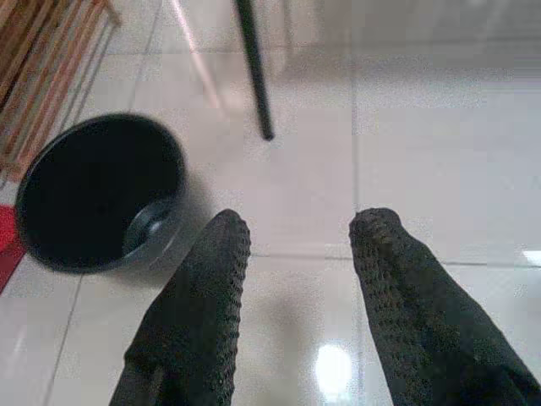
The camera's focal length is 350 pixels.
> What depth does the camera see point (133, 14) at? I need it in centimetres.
~95.0 centimetres
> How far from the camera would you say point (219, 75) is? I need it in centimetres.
~84.5 centimetres
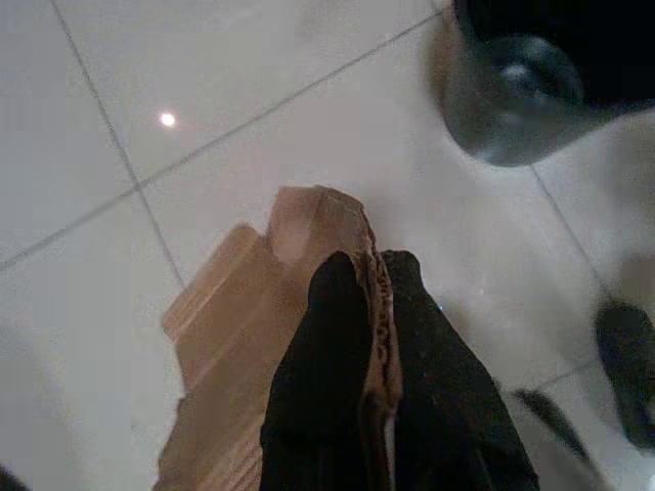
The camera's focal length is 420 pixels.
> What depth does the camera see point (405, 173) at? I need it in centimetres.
~63.6 centimetres
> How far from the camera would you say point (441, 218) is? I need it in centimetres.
~62.6 centimetres
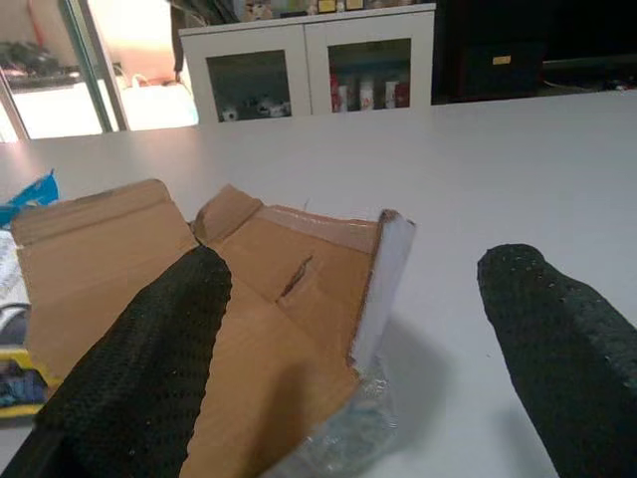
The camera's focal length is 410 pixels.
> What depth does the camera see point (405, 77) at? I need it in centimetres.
~113.8 centimetres
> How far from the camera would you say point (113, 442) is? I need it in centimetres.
~5.7 centimetres
